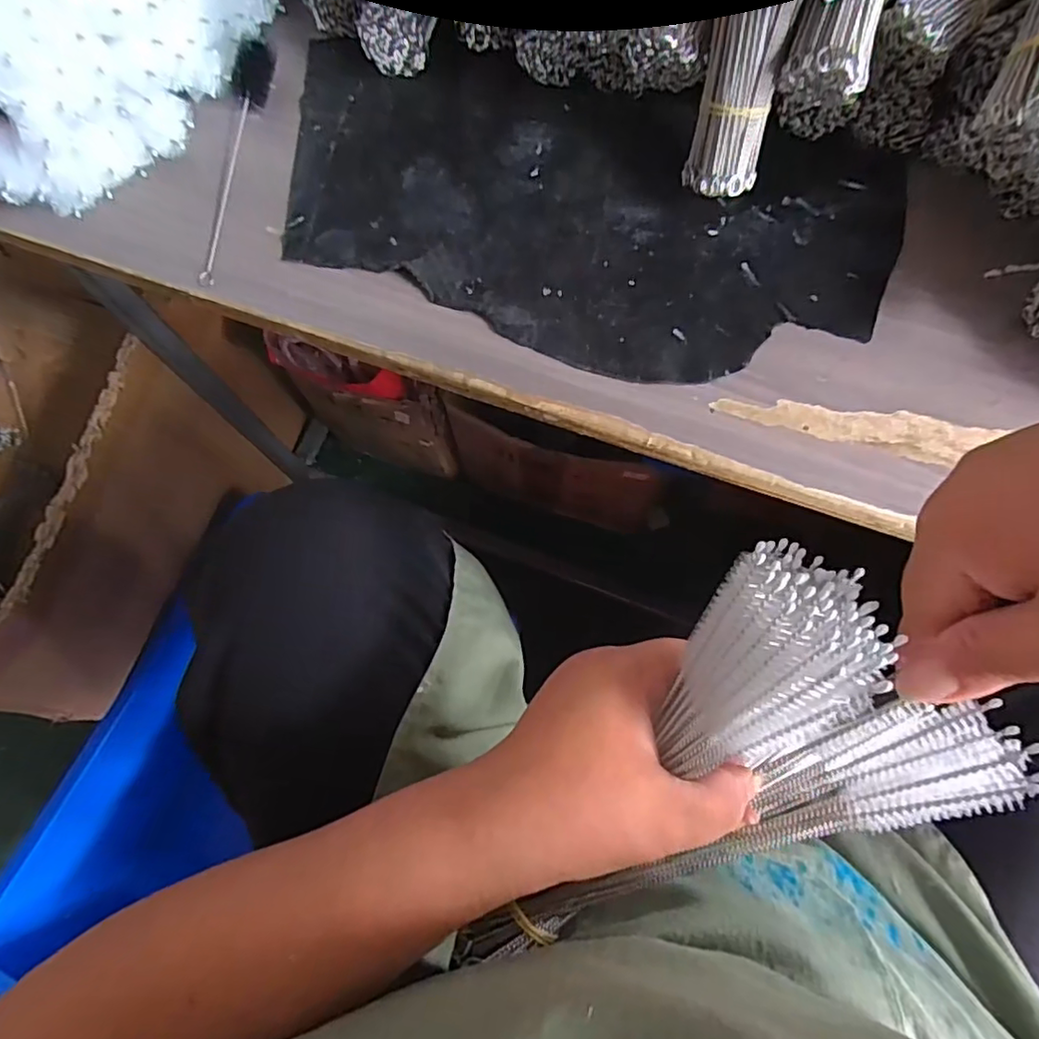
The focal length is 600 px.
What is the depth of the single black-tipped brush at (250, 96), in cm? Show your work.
Edge pixels: (261, 37), (199, 284)
Physical size across the line of sight ≈ 16.7 cm
Apparent size = √((261 - 199)² + (284 - 37)²) = 255 px
Distance from the camera = focal length · physical size / apparent size = 600 · 16.7 / 255 = 39.3 cm
